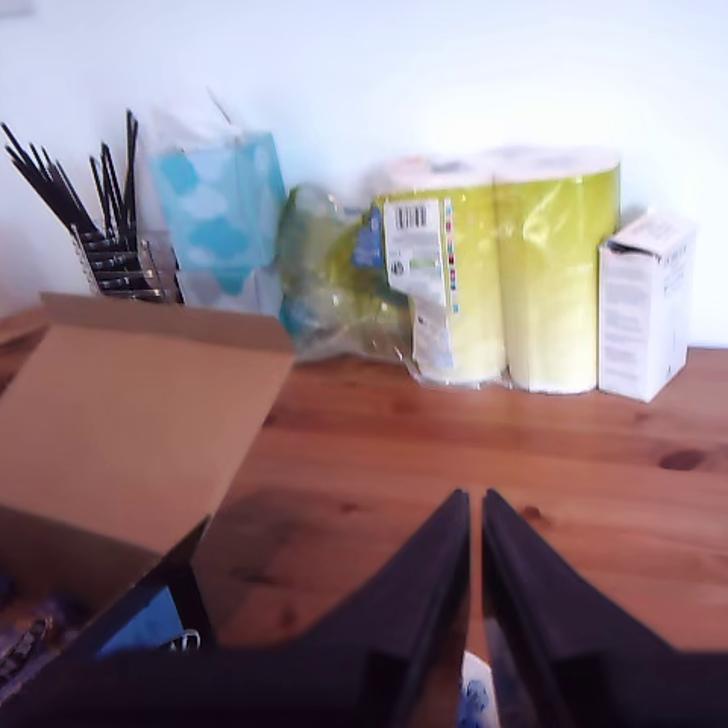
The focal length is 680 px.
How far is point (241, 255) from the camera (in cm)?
73.6
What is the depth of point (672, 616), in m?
0.426
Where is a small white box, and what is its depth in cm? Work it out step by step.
Location: (646, 258)
Opposite edges: (637, 399), (650, 213)
Size in the image = √((650 - 637)² + (399 - 213)²) = 186 px
Real size ≈ 17.7 cm
Distance from the camera = focal length × real size / size in the image = 680 × 17.7 / 186 = 64.7 cm
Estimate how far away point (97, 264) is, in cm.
84.0
